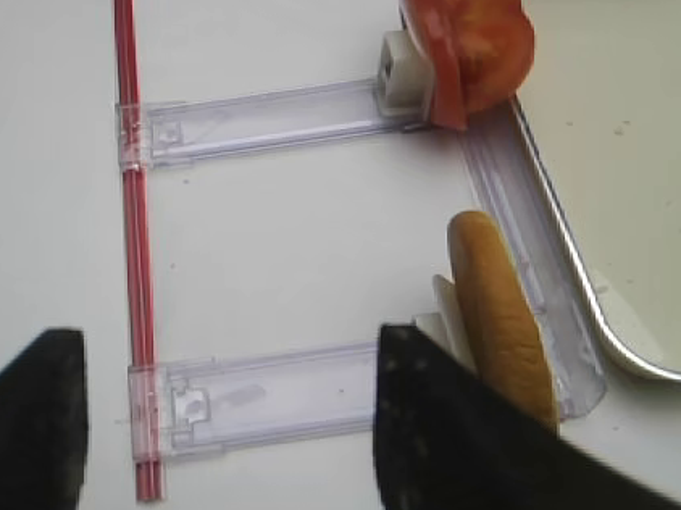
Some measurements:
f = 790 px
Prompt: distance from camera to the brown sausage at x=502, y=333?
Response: Its depth is about 242 millimetres.

